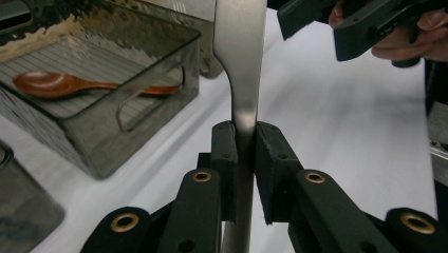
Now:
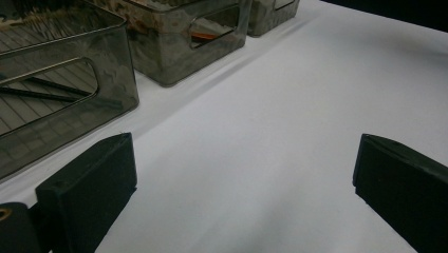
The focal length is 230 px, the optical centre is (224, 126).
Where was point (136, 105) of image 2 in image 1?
[63, 218]
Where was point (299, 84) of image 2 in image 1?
hidden
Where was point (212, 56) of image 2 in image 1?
[159, 123]
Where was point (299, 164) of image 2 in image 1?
out of view
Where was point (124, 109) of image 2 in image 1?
[41, 235]
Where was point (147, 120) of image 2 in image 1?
[75, 244]
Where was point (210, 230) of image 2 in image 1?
out of view
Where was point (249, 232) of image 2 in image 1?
out of view
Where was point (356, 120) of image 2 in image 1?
hidden
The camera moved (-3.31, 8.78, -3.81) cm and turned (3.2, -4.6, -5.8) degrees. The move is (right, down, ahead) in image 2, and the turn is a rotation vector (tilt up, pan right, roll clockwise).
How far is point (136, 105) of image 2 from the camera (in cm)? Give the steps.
Match in image 1: (63, 218)
Lens distortion: small
Without the rotation = (63, 218) rotated by (-3.2, 4.6, 5.8) degrees = (77, 212)
Parallax in y = 212 - 105 = 107 px
Pixels from centre = 212 - 126 = 86 px
Depth = (focal length * move down - pixels from centre * move ahead) / parallax = (230 * 8.78 - 86 * (-3.81)) / 107 = (2019.4 - (-327.66)) / 107 = 2347.06 / 107 = 21.9 cm
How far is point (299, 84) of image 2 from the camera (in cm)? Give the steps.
Match in image 1: hidden, so can't triangulate
Estimated depth ≈ 26.6 cm
